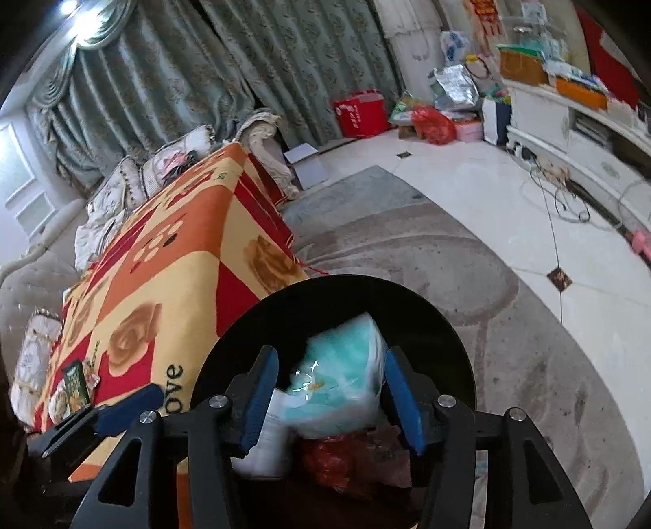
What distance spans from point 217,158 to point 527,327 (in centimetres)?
110.4

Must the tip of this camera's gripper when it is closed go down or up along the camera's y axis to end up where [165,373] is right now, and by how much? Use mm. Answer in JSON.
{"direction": "down", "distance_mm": 39}

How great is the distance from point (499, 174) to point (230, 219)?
4.071 ft

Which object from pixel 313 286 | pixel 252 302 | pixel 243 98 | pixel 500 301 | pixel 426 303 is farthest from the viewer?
pixel 243 98

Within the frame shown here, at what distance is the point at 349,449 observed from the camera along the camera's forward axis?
9.90 inches

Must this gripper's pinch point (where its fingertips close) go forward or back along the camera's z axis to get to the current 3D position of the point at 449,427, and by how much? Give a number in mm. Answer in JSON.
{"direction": "back", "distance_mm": 68}

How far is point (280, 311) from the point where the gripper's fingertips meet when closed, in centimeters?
9.6

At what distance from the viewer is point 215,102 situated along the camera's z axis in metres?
1.31

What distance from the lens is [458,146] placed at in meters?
1.22

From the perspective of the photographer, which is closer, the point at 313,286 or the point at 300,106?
the point at 313,286

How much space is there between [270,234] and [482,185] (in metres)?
0.98

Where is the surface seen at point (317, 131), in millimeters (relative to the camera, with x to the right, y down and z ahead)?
(-80, -1305, 1778)

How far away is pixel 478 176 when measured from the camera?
38.77 inches

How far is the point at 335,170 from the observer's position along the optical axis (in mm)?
1448

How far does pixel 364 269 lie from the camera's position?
855mm

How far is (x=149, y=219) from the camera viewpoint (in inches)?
23.38

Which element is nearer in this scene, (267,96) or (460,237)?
(460,237)

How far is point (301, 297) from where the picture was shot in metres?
0.21

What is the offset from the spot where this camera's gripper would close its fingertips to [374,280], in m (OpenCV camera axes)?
(0.034, -0.043, 0.056)

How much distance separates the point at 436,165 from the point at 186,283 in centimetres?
133.1

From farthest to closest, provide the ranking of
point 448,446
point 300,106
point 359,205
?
point 300,106, point 359,205, point 448,446

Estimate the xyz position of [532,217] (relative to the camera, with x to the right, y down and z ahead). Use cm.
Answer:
(82.1, -28.6, 72.5)

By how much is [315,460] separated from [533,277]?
0.79 meters

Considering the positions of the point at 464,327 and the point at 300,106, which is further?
the point at 300,106

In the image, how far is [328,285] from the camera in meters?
0.20

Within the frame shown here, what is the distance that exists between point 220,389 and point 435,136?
1.71 metres

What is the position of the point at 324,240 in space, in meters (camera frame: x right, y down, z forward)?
(-0.013, -0.201, 1.027)
